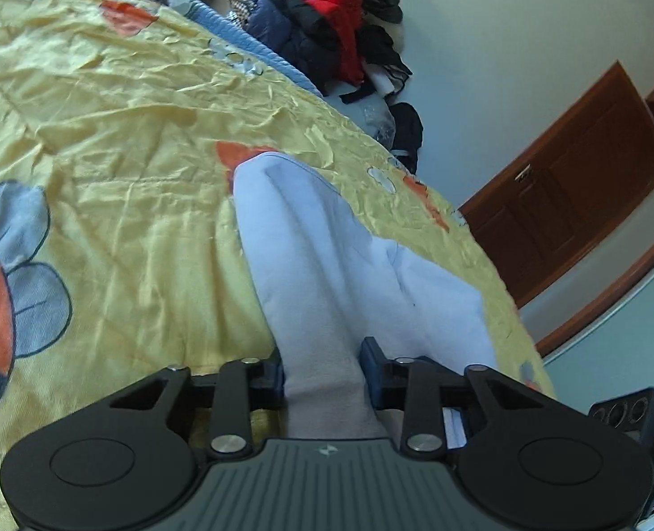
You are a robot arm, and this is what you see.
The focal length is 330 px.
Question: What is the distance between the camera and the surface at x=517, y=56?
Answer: 58.6 in

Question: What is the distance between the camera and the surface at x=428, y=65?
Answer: 65.8 in

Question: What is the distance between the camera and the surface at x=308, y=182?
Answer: 7.4 in

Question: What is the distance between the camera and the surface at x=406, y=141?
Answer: 66.6 in

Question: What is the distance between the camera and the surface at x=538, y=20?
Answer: 51.9 in

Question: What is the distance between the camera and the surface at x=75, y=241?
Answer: 4.2 in

